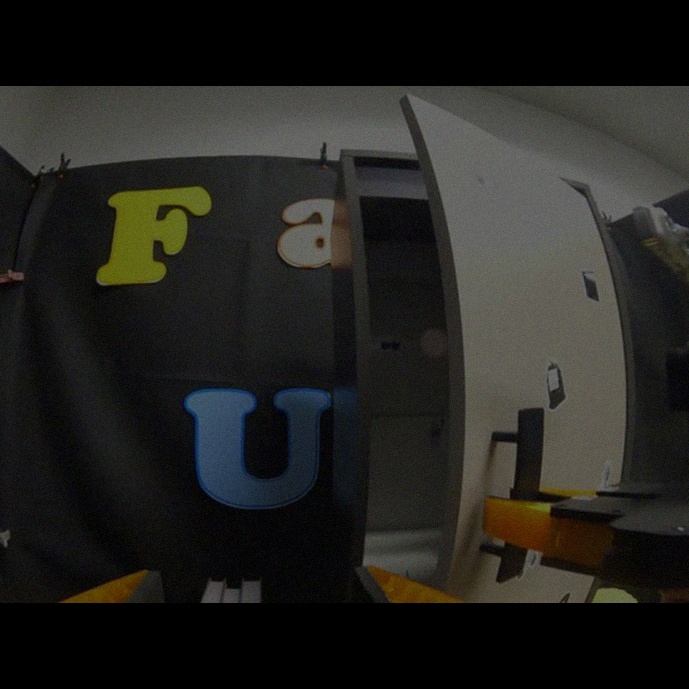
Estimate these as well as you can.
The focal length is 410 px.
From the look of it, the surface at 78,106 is 97.5 cm from the camera.
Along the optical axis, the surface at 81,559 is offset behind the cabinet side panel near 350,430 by 21.6 cm.
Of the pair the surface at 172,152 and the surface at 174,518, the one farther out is the surface at 172,152.
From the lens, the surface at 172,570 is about 69.7 cm away.
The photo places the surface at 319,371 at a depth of 85.5 cm.
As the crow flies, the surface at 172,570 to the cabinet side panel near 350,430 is 64.8 cm.
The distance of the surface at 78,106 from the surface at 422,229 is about 134.1 cm.
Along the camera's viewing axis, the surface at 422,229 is 65.3 cm out.
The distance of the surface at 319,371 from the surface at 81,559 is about 76.4 cm.
